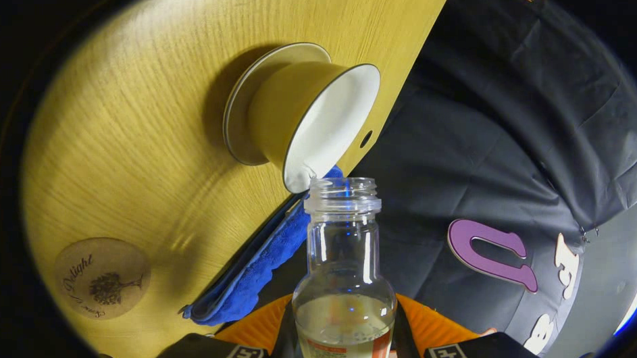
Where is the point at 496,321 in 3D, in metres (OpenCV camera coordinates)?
(0.475, 0.437, 0.312)

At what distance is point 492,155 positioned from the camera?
21.13 inches

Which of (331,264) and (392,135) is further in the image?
(392,135)

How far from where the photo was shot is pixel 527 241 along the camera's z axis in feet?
1.418

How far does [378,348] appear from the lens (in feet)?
0.258

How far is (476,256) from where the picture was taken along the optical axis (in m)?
0.423

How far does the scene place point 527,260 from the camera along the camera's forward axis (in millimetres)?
380

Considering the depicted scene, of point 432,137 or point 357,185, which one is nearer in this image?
point 357,185

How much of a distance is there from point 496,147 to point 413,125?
0.302m

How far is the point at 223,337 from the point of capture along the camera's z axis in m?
0.070

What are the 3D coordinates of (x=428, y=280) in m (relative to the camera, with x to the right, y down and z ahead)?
(0.261, 0.278, 0.420)

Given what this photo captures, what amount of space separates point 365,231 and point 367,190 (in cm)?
2.3

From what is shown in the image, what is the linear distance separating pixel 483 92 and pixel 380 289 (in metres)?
0.784

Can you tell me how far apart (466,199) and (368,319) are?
0.614 metres

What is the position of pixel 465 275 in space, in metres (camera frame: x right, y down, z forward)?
(0.375, 0.278, 0.410)

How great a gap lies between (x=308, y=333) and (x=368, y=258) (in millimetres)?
58

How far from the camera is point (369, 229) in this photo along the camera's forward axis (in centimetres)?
10.0

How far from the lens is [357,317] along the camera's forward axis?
8.3 centimetres

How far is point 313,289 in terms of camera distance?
0.099m

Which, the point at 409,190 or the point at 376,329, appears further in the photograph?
the point at 409,190

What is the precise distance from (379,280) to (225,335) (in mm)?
89
